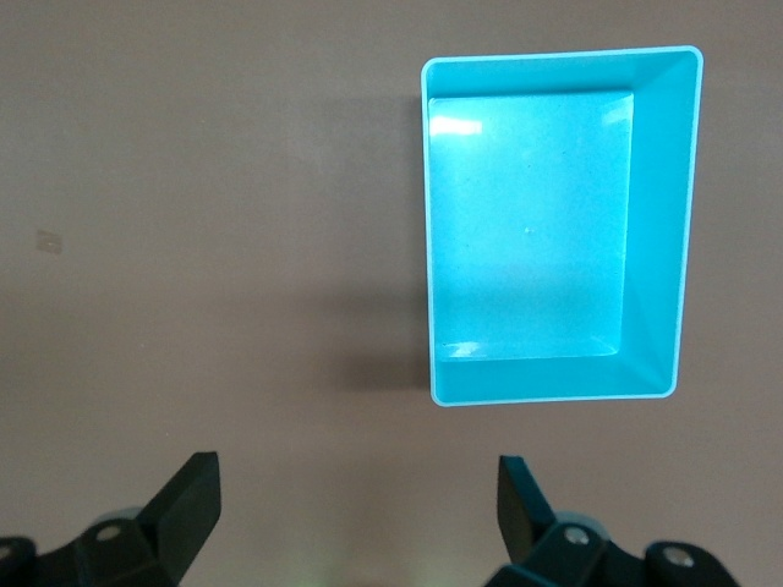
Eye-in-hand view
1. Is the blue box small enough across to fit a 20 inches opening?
Yep
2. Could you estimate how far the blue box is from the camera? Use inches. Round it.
20
